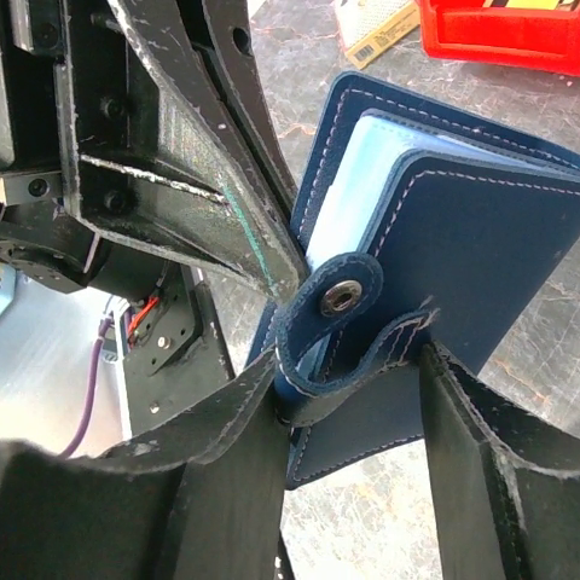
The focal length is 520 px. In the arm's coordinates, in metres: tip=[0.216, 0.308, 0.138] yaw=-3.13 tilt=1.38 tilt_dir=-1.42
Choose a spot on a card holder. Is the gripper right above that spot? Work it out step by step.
Card holder: pixel (480, 222)
Spot straight below the gripper: (520, 425)
Offset right in the picture: about 0.046 m (measured in the arm's xy plane; from this camera angle, the point appears left of the landing spot)
Offset up in the picture: about 0.017 m
Picture right, in the arm's axes = (cos(yaw), sin(yaw)) = (cos(-3.13), sin(-3.13)) = (-1.000, -0.012)
Picture up, in the arm's axes = (-sin(yaw), cos(yaw)) = (0.012, -1.000)
Move = offset right * picture right + offset up * picture up = 0.046 * (-1.000, -0.012) + 0.017 * (0.012, -1.000) = (-0.046, -0.018) m
Target = tip + move = (0.216, 0.308) + (-0.046, -0.018) = (0.170, 0.290) m
Distance to move = sqrt((-0.046)^2 + (-0.018)^2) = 0.049 m
Lined up (within 0.02 m)? 0.049 >= 0.02, so no
